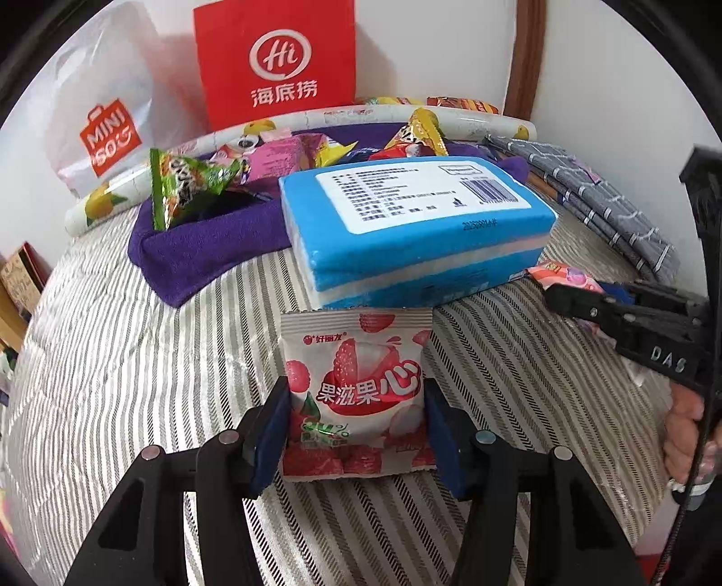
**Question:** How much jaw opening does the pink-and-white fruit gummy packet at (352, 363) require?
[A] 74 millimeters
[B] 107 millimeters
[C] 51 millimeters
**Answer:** C

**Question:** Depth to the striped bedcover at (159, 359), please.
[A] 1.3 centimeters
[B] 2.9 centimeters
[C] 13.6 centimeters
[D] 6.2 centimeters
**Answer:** C

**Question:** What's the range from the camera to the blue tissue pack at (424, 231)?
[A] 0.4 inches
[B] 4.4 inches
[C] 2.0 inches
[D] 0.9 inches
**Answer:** B

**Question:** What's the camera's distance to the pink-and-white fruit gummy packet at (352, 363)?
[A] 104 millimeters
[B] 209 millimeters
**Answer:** A

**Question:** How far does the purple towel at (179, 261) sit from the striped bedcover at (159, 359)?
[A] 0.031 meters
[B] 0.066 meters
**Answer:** B

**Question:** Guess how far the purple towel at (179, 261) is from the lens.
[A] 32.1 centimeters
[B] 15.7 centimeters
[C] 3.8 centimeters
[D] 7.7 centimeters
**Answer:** B

